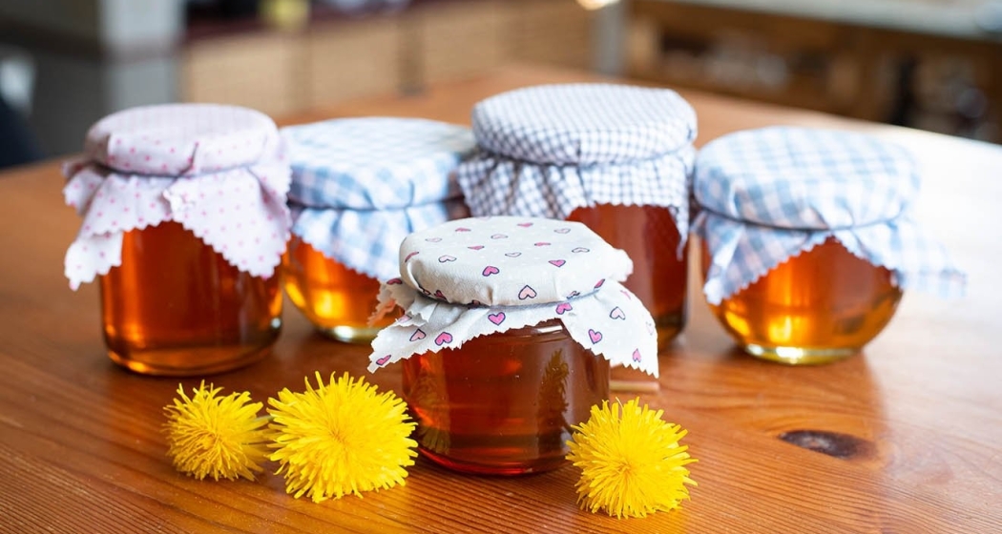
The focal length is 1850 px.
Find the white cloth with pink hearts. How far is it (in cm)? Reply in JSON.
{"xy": [513, 291], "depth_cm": 60.8}
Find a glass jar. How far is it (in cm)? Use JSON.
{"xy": [509, 338], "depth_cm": 61.9}
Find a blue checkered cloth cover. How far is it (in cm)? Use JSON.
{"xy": [810, 206], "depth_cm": 70.2}
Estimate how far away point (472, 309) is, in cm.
61.5
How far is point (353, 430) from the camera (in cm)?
62.7
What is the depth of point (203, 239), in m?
0.69
